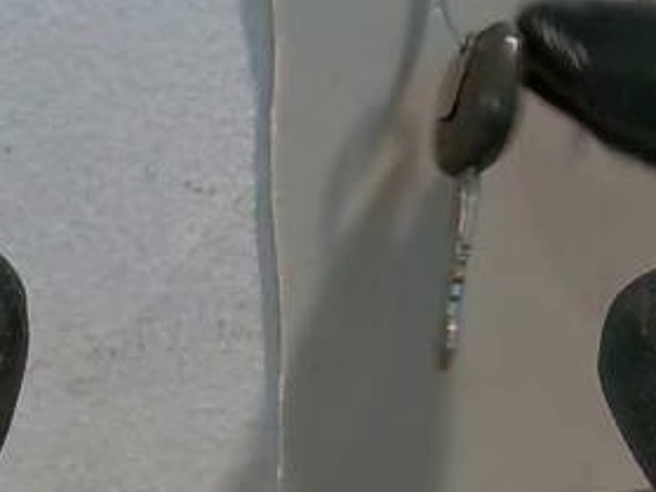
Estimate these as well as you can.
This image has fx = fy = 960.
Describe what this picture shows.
A key with a dark head hangs with its metal blade pointing down in front of a plain grey surface, with dark rounded gripper parts at the edges.

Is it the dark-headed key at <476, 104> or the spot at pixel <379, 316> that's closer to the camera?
The dark-headed key at <476, 104>, I think.

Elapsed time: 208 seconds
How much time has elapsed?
208 seconds have elapsed.

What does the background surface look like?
Plain pale grey, with a lighter speckled area on the left

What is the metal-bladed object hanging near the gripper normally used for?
Opening a lock

